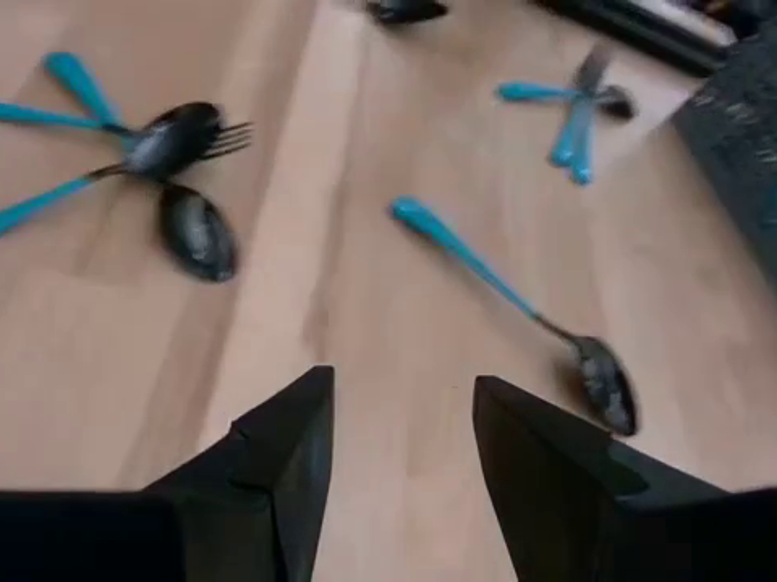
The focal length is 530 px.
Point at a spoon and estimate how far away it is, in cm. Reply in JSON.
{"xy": [607, 385], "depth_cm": 29.9}
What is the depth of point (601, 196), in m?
0.418
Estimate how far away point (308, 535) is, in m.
0.079
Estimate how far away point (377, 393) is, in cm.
26.1
